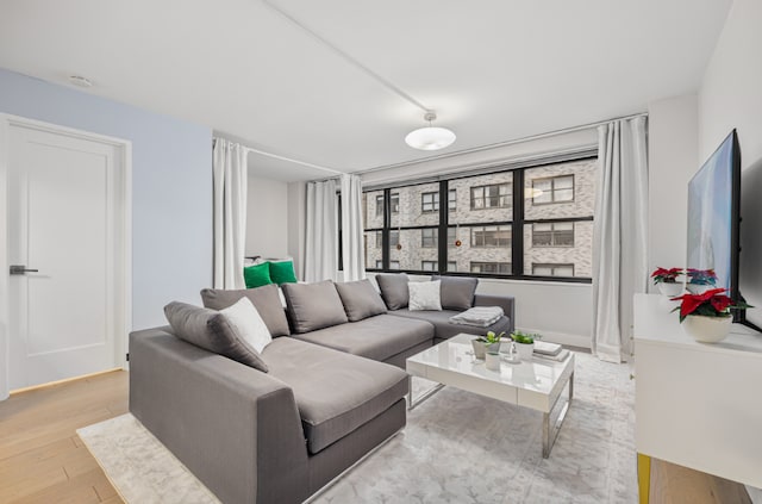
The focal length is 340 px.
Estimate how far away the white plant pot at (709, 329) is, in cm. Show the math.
Opposite edges: (681, 323), (731, 325)
Physical size ≈ 17.2 cm
Size in pixels = √((731 - 681)² + (325 - 323)²) = 50 px
Depth = focal length × physical size / size in pixels = 340 × 17.2 / 50 = 117.0 cm
